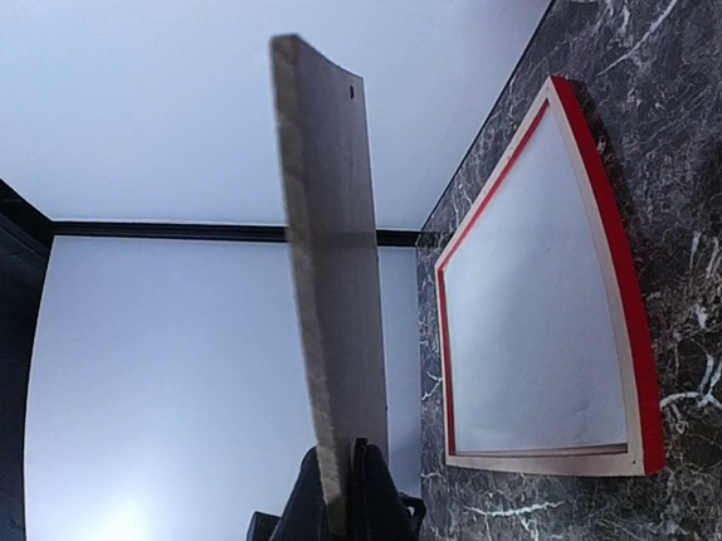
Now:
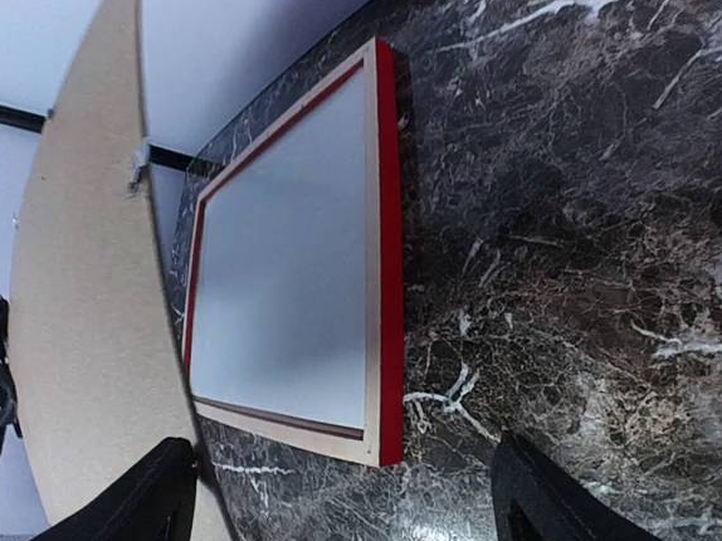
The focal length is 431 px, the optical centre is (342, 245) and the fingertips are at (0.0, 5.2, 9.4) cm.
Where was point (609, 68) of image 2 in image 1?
out of view
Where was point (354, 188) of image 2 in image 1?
[576, 218]
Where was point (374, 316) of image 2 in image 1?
[621, 331]
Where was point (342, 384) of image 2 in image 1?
[602, 405]
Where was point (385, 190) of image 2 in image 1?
[604, 213]
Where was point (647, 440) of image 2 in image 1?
out of view
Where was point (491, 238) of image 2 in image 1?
[706, 229]
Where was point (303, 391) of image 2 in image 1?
[567, 421]
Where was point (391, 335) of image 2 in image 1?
[639, 346]
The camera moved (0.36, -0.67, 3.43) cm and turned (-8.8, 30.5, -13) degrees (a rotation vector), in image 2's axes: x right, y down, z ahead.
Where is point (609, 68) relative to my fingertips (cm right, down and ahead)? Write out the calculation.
Same point in image 1: out of view, so can't triangulate
Estimated depth ≈ 18.9 cm
Right of the camera ≈ 14.5 cm
Down from the camera ≈ -9.5 cm
Offset = (right, down, depth) − fingertips = (14.5, -9.5, 18.9) − (0.0, 5.2, 9.4) = (14.5, -14.7, 9.5) cm
Between the fingers? no
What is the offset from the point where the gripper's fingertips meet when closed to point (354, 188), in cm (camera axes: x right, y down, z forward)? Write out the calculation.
Same point in image 1: (576, 218)
Lens distortion: too large to triangulate
Estimated depth ≈ 34.3 cm
Right of the camera = (x − centre x) × depth ÷ focal length = (354 − 342) × 34.3 ÷ 431 = 1.0 cm
Down from the camera = (y − centre y) × depth ÷ focal length = (188 − 245) × 34.3 ÷ 431 = -4.5 cm
Offset = (right, down, depth) − fingertips = (1.0, -4.5, 34.3) − (0.0, 5.2, 9.4) = (1.0, -9.7, 24.9) cm
Between the fingers? no
